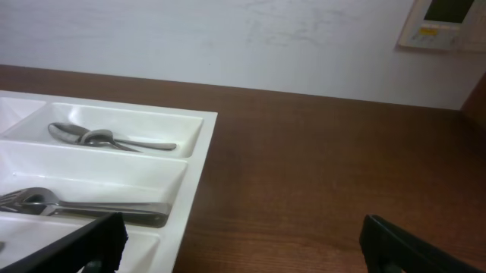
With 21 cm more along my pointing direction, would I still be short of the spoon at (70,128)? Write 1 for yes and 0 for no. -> 1
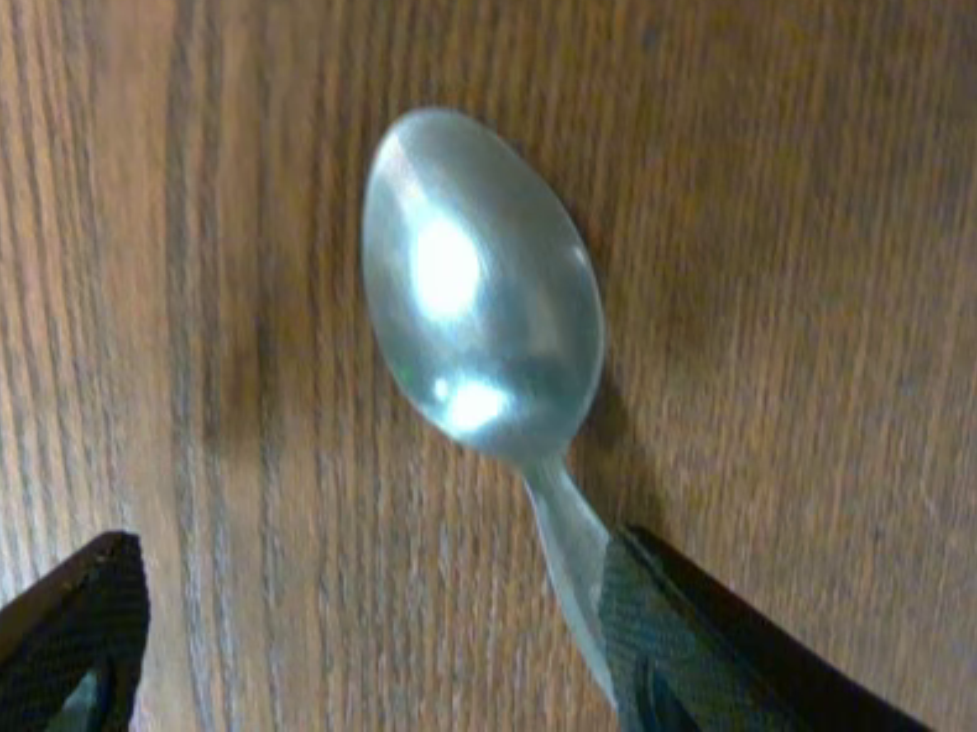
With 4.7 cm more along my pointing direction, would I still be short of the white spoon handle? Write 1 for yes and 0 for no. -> 0
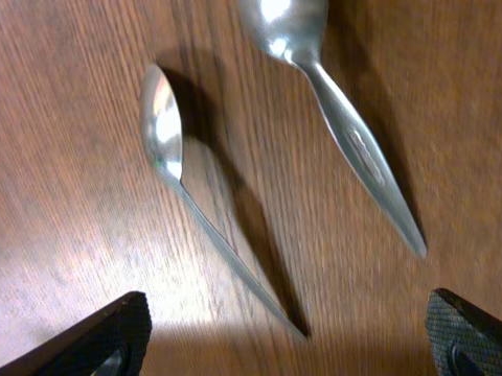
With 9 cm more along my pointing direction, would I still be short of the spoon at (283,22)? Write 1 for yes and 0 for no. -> 0
